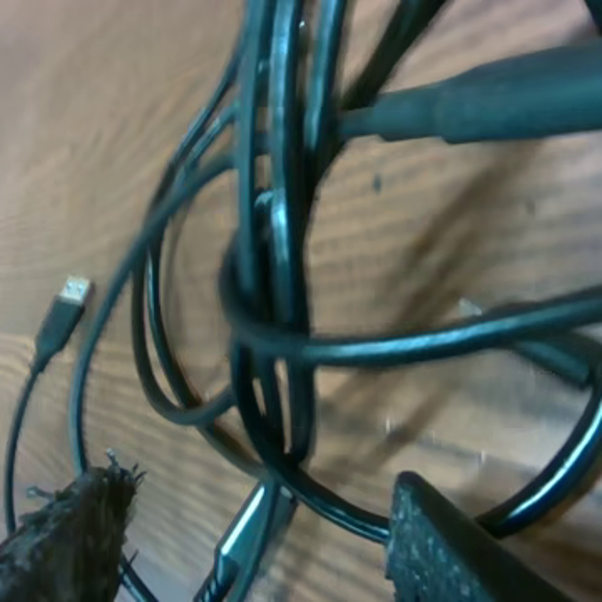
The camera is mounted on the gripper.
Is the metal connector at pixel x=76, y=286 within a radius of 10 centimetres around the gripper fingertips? no
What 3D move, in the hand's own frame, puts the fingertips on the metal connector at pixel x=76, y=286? 9.4 centimetres to the left, 3.6 centimetres down, 17.5 centimetres forward
